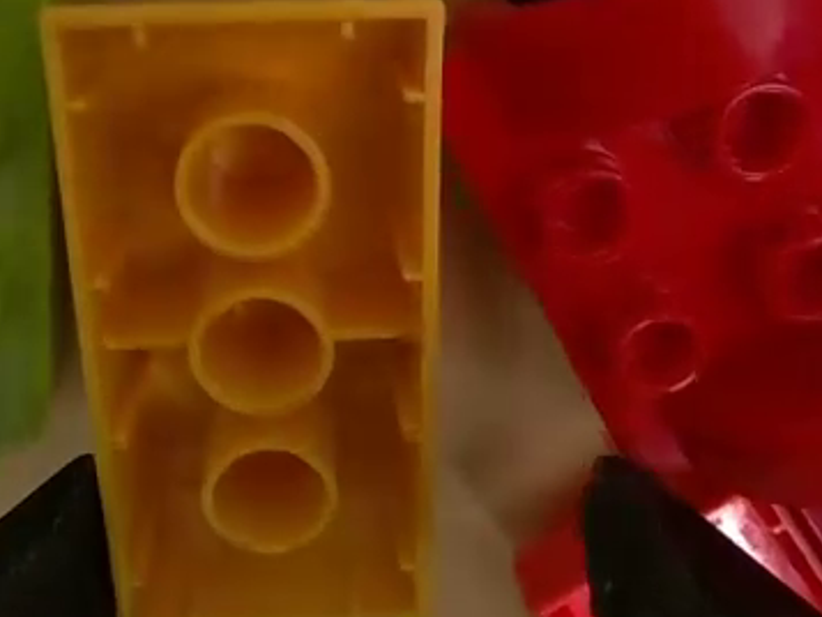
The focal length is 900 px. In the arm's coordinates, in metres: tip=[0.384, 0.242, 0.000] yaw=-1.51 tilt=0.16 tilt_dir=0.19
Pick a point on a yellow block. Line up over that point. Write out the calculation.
Yellow block: pixel (263, 427)
Spot straight below the gripper: (351, 507)
Offset right in the picture ~ -0.008 m
Offset up in the picture ~ 0.012 m
Picture right, in the arm's axes = (cos(yaw), sin(yaw)) = (cos(-1.51), sin(-1.51)) = (0.061, -0.998)
Picture up, in the arm's axes = (-sin(yaw), cos(yaw)) = (0.998, 0.061)
Move = offset right * picture right + offset up * picture up = -0.008 * (0.061, -0.998) + 0.012 * (0.998, 0.061) = (0.011, 0.009) m
Target = tip + move = (0.384, 0.242) + (0.011, 0.009) = (0.395, 0.251) m
Length of the move = sqrt(0.011**2 + 0.009**2) = 0.014 m
Already lined up (within 0.02 m)? 0.014 < 0.02, so yes
